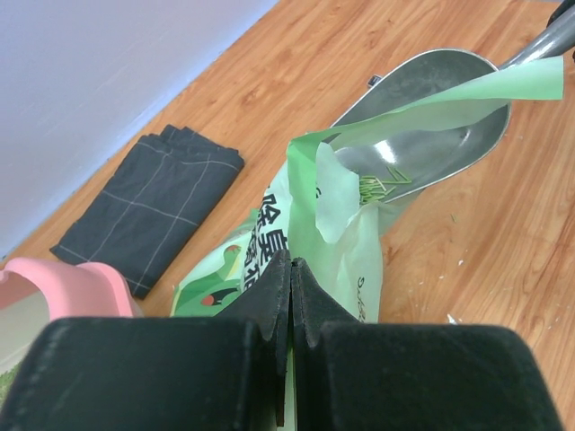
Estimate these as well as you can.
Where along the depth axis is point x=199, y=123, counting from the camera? 603mm
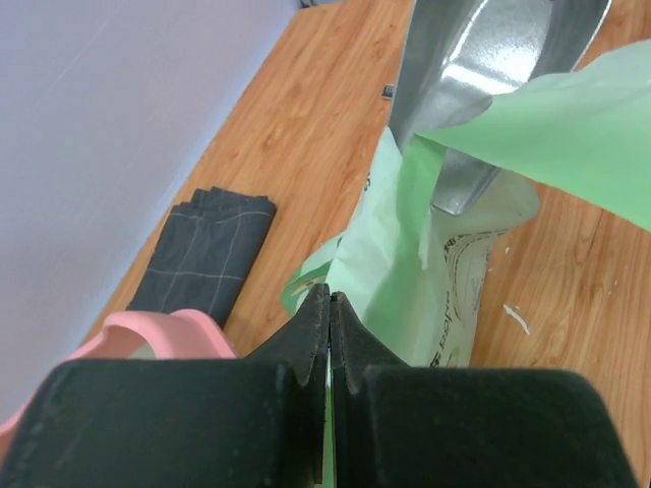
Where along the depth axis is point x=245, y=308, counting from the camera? 512mm
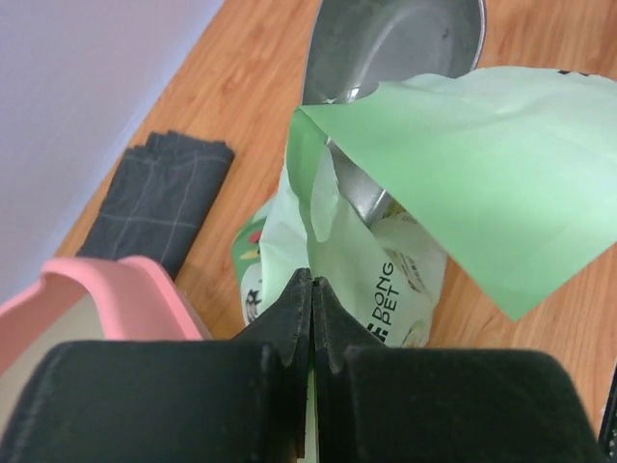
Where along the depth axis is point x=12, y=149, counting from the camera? 537mm
